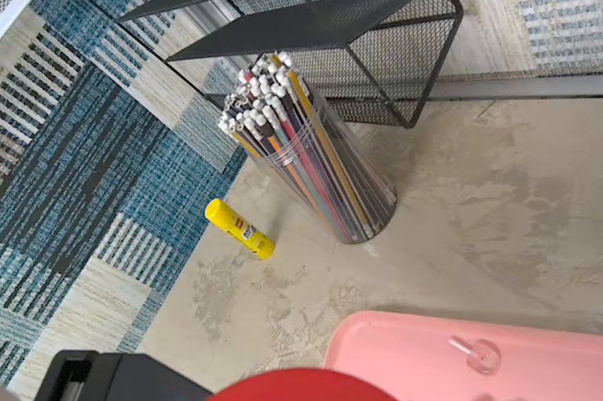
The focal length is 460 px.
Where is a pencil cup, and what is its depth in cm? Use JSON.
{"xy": [317, 161], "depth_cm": 41.4}
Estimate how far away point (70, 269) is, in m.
0.655
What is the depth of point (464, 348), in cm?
36.1
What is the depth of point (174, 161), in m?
0.725
